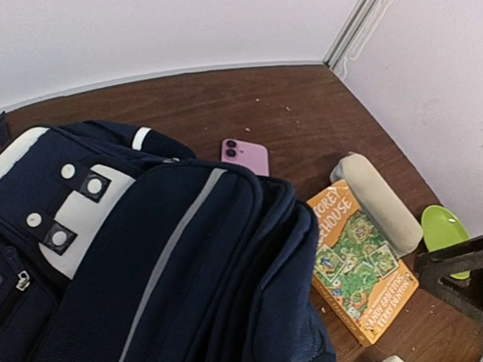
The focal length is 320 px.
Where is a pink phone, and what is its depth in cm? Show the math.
Pixel: (247, 154)
Edge pixels: (221, 147), (267, 162)
Size in pixels = sqrt((267 - 221)^2 + (162 - 147)^2) = 48 px
True size ≈ 7.0 cm
Distance from the camera = focal length * true size / size in pixels = 320 * 7.0 / 48 = 46.7 cm
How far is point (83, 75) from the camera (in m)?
0.421
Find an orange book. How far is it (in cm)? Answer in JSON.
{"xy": [367, 285], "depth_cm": 39.5}
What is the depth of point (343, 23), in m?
0.657
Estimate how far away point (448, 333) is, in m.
0.433
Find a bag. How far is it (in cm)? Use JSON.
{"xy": [135, 272], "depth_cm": 18.5}
